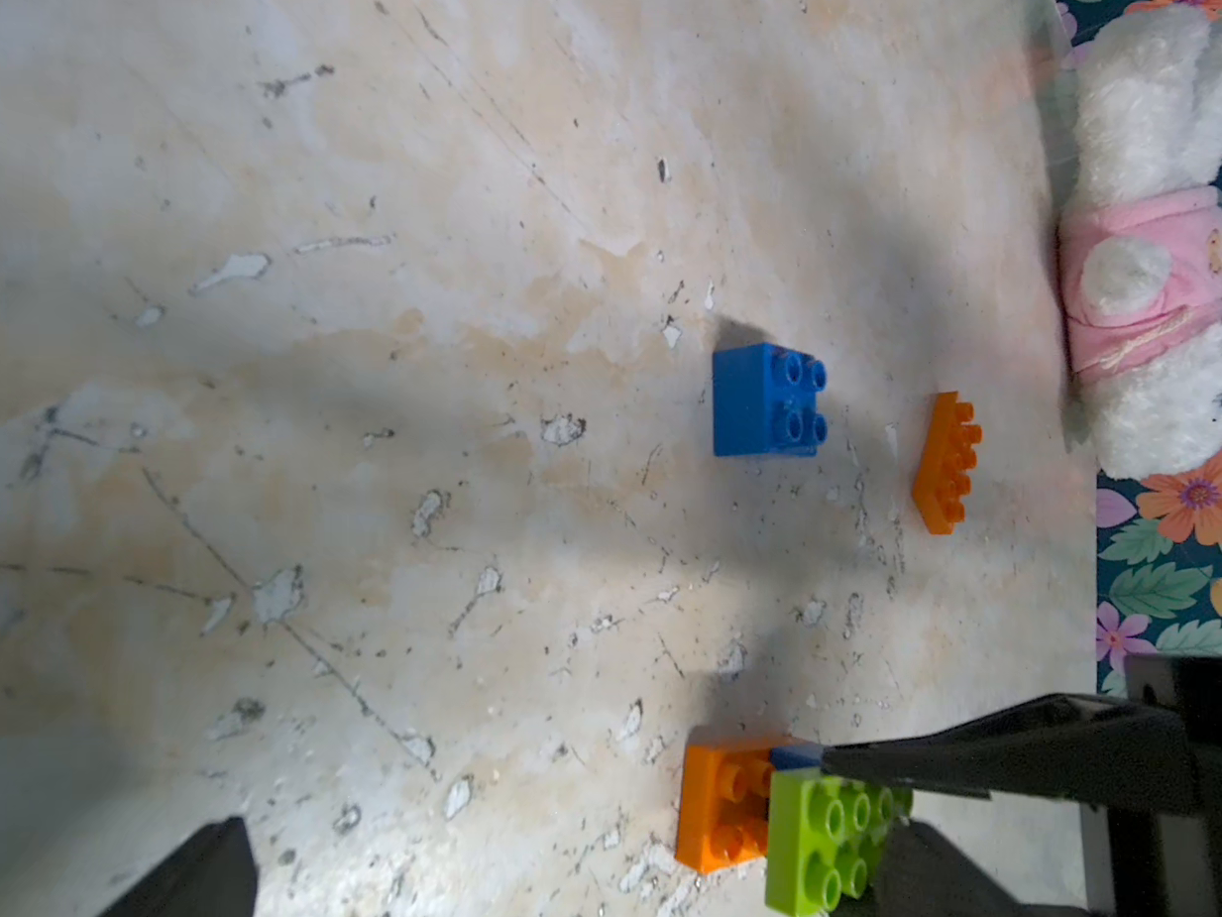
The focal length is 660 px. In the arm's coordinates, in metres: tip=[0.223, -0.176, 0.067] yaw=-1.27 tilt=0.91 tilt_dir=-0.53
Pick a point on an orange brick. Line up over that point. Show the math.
Orange brick: at (726, 814)
Spot straight below the gripper: (385, 764)
Offset right in the image ≈ 0.105 m
Offset up in the image ≈ -0.034 m
Image right, in the arm's axes = (cos(yaw), sin(yaw)) = (cos(-1.27), sin(-1.27)) = (0.296, -0.955)
Image up, in the arm's axes = (-sin(yaw), cos(yaw)) = (0.955, 0.296)
Move = offset right × image right + offset up × image up = 0.105 × (0.296, -0.955) + (-0.034) × (0.955, 0.296) = (-0.001, -0.110) m
New position = tip + move = (0.223, -0.176) + (-0.001, -0.110) = (0.222, -0.286) m
Length of the move = √((-0.001)² + (-0.110)²) = 0.110 m
Lined up already (within 0.02 m)? 0.110 ≥ 0.02, so no
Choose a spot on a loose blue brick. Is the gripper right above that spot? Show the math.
Loose blue brick: at (763, 401)
Spot straight below the gripper: (385, 764)
Offset right in the image ≈ 0.109 m
Offset up in the image ≈ 0.081 m
Image right, in the arm's axes = (cos(yaw), sin(yaw)) = (cos(-1.27), sin(-1.27)) = (0.296, -0.955)
Image up, in the arm's axes = (-sin(yaw), cos(yaw)) = (0.955, 0.296)
Move = offset right × image right + offset up × image up = 0.109 × (0.296, -0.955) + 0.081 × (0.955, 0.296) = (0.110, -0.080) m
New position = tip + move = (0.223, -0.176) + (0.110, -0.080) = (0.333, -0.256) m
Length of the move = √(0.110² + (-0.080)²) = 0.136 m
Lined up (within 0.02 m)? 0.136 ≥ 0.02, so no
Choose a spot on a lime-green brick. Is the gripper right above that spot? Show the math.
Lime-green brick: at (830, 842)
Spot straight below the gripper: (385, 764)
Offset right in the image ≈ 0.102 m
Offset up in the image ≈ -0.031 m
Image right, in the arm's axes = (cos(yaw), sin(yaw)) = (cos(-1.27), sin(-1.27)) = (0.296, -0.955)
Image up, in the arm's axes = (-sin(yaw), cos(yaw)) = (0.955, 0.296)
Move = offset right × image right + offset up × image up = 0.102 × (0.296, -0.955) + (-0.031) × (0.955, 0.296) = (0.001, -0.107) m
New position = tip + move = (0.223, -0.176) + (0.001, -0.107) = (0.224, -0.283) m
Length of the move = √(0.001² + (-0.107)²) = 0.107 m
Lined up (within 0.02 m)? 0.107 ≥ 0.02, so no
